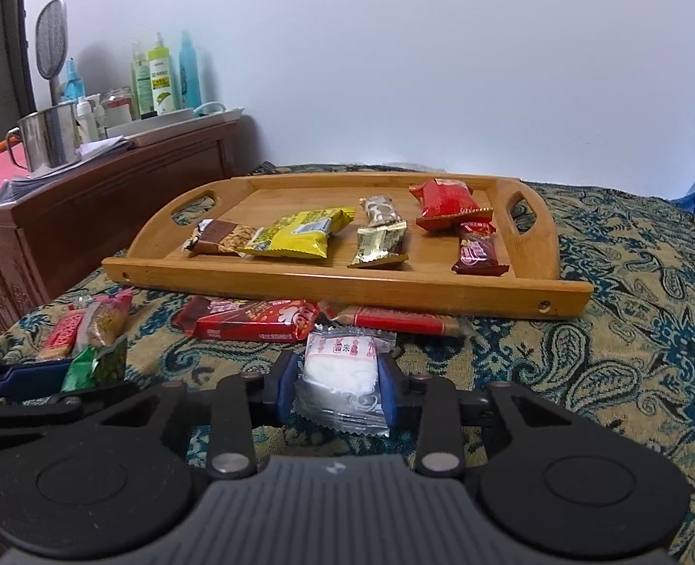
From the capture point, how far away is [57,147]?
1.121ft

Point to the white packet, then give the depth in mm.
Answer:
(346, 375), 133 mm

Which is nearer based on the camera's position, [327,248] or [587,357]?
[587,357]

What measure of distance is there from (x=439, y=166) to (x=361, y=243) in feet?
1.41

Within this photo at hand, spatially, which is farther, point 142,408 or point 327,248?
point 327,248

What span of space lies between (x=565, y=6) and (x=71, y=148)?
2.665ft

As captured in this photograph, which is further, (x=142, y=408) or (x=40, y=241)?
(x=40, y=241)

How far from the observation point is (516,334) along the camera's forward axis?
19.6cm

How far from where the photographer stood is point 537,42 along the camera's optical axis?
45.2cm

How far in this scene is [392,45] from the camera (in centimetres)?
53.7

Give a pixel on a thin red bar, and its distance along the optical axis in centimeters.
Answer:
(399, 323), 18.5 centimeters

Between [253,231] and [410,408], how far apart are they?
0.27 metres

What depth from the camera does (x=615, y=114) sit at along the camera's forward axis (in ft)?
1.51

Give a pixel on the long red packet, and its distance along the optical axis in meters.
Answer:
(254,320), 0.202 meters

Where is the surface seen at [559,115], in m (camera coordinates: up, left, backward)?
(0.289, -0.377, -0.505)

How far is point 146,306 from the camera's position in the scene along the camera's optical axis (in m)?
0.25

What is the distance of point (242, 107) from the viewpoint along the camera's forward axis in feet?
2.23

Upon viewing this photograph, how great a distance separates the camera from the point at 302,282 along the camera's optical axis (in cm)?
22.2

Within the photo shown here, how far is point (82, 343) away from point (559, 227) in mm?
428

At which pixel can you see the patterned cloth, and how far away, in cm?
(631,351), 16.7 cm

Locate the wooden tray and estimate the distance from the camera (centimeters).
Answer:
[337, 286], 21.8 centimeters

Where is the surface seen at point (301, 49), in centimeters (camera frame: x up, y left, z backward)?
(44.6, 8.6, -58.3)
